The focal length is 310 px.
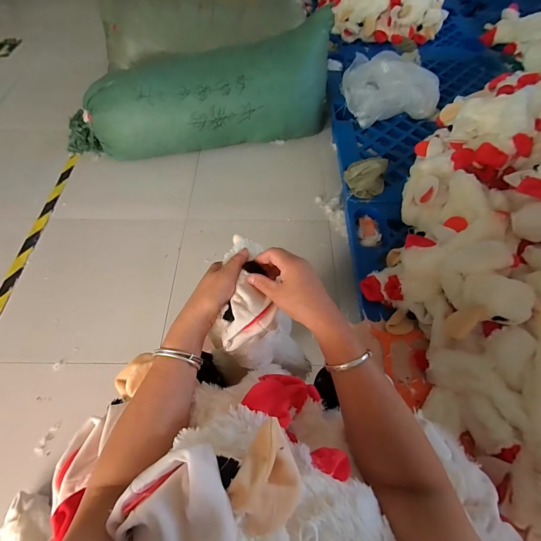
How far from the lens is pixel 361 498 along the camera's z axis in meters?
0.30

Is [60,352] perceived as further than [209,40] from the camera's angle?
No

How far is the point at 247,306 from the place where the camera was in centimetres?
41.4

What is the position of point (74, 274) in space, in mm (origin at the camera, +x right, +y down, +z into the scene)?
(-723, 16, 1135)

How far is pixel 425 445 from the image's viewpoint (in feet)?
1.12

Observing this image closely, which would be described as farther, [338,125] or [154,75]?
[338,125]

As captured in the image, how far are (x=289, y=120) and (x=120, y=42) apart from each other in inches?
39.78

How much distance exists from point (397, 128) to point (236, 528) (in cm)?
158.4

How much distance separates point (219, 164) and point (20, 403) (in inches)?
45.71

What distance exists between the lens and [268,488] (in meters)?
0.28

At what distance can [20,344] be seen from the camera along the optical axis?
1.00 metres

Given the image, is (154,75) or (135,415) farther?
(154,75)

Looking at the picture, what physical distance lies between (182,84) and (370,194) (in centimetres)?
88.4

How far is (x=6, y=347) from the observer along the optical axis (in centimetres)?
98.6

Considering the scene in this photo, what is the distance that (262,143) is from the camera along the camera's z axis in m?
1.55

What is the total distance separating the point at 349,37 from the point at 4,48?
2.19 meters

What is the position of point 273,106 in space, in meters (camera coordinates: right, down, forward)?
(0.013, -0.723, 1.349)

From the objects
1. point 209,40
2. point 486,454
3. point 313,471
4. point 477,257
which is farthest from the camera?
point 209,40

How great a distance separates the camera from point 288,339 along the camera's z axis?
0.58 meters

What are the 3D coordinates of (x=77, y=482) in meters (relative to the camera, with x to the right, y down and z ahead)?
(-0.241, 0.265, 0.384)

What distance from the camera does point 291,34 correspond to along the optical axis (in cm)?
135.1

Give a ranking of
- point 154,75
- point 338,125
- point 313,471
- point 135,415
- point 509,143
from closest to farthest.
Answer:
point 313,471, point 135,415, point 509,143, point 154,75, point 338,125

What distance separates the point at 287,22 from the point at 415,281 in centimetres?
167.5
